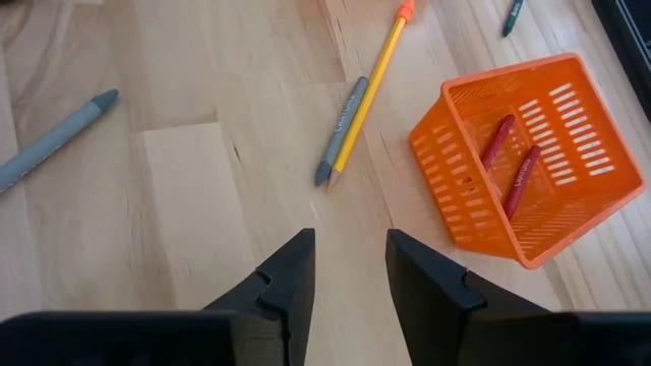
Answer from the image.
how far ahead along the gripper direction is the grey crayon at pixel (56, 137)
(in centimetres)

5.6 cm

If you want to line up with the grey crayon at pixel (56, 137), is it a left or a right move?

Left

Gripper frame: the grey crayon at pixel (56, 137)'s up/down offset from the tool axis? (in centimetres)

Up: 2.3 cm

